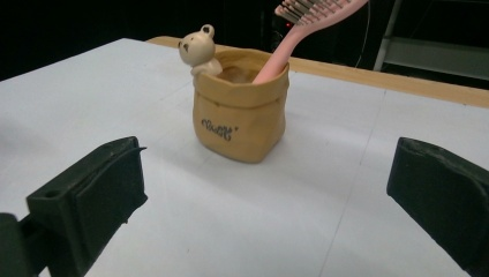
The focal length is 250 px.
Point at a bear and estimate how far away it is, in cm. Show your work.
Position in the image: (196, 45)
Endpoints: (194, 32), (203, 72)
Apparent size = sqrt((203 - 194)**2 + (72 - 32)**2) = 41 px
True size ~ 2.9 cm
Depth = focal length * true size / apparent size = 250 * 2.9 / 41 = 17.7 cm
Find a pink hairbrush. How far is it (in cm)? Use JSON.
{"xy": [313, 14], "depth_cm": 17.4}
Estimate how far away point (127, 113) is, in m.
0.295
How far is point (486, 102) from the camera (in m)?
0.312
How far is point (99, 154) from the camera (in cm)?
7.2
